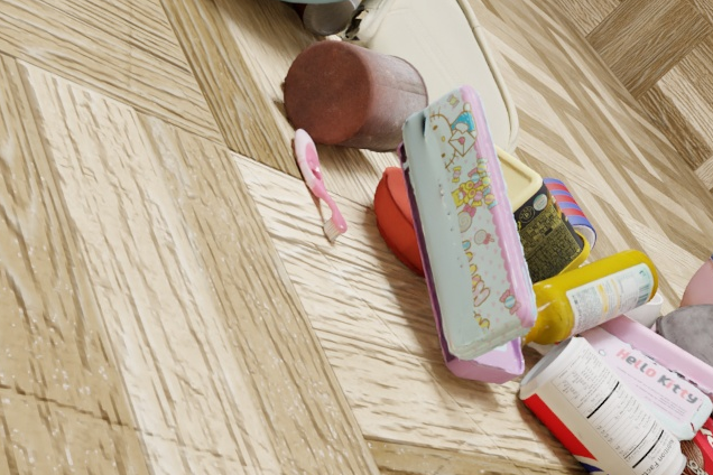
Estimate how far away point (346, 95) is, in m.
0.85
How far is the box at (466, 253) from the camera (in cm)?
78.1
